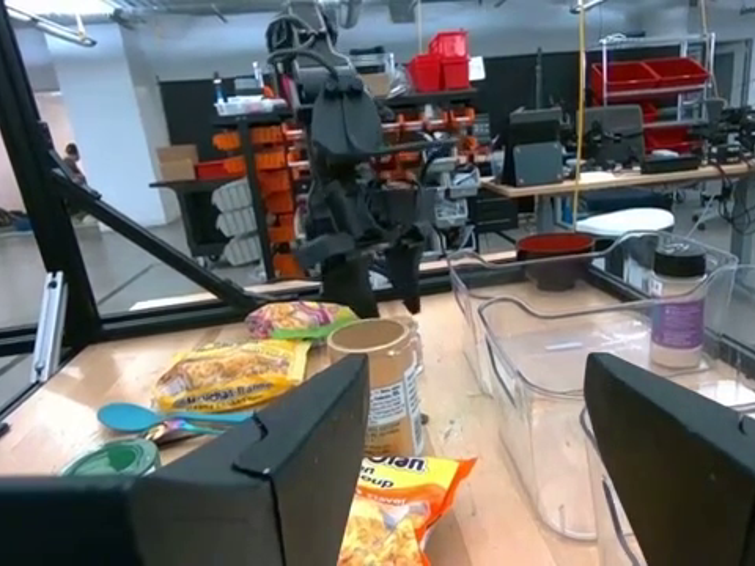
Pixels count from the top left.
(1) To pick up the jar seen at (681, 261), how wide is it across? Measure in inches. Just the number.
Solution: 1.6
